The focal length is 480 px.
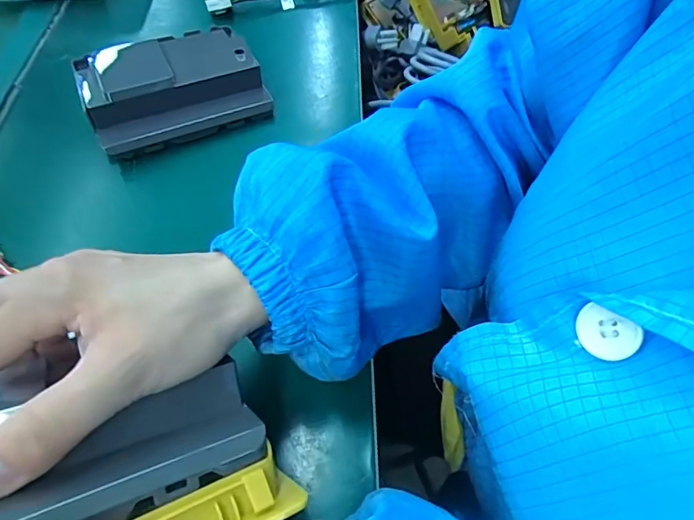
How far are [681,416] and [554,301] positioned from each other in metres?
0.05

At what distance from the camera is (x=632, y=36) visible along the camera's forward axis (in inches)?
7.52

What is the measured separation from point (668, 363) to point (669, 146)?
65 millimetres

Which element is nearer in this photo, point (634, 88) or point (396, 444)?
point (634, 88)

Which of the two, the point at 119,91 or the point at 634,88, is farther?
the point at 119,91

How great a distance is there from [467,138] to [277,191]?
4.45 inches

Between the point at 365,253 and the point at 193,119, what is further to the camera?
the point at 193,119

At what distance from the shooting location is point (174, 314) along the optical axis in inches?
6.77

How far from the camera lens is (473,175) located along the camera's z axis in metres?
0.24

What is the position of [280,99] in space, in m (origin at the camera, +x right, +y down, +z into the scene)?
(-0.054, -0.131, 0.389)

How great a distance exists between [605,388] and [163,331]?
14.6 centimetres

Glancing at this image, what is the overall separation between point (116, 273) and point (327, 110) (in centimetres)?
26.5

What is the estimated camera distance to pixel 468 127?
0.25 metres

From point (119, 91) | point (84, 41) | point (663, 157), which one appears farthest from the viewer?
point (84, 41)

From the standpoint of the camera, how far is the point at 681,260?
14.6 cm

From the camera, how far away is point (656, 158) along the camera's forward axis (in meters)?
0.15

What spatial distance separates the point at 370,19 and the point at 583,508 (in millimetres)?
696

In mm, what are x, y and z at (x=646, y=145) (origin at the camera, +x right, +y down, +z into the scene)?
(94, -36, 150)

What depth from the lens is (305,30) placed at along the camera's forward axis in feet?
1.53

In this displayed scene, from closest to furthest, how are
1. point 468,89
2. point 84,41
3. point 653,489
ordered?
point 653,489
point 468,89
point 84,41

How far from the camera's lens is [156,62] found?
37.3cm

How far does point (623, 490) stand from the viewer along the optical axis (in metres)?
0.13

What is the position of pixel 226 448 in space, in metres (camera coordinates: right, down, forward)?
(-0.043, 0.067, 0.168)
